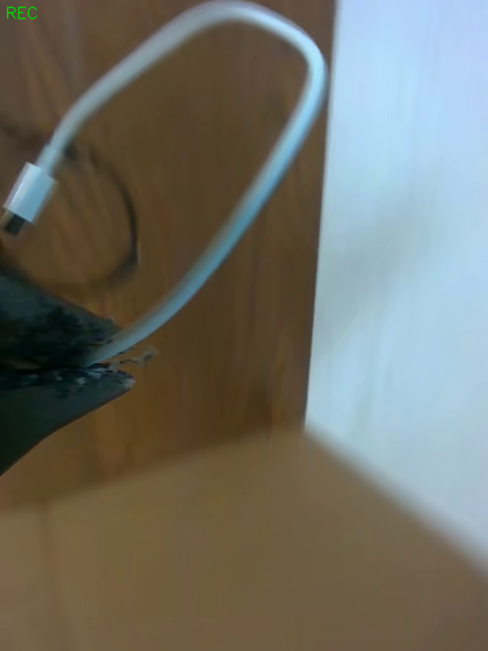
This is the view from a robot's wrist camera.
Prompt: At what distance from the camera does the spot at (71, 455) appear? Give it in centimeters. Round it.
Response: 55 cm or so.

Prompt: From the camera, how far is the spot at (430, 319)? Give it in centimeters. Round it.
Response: 49 cm, roughly.

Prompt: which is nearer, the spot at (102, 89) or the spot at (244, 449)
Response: The spot at (102, 89) is the nearer one.

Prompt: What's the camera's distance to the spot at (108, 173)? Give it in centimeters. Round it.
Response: I'd say 48 cm.

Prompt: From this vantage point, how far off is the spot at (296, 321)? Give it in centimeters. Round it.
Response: I'd estimate 66 cm.

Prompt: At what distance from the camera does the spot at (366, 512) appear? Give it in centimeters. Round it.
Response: I'd estimate 54 cm.

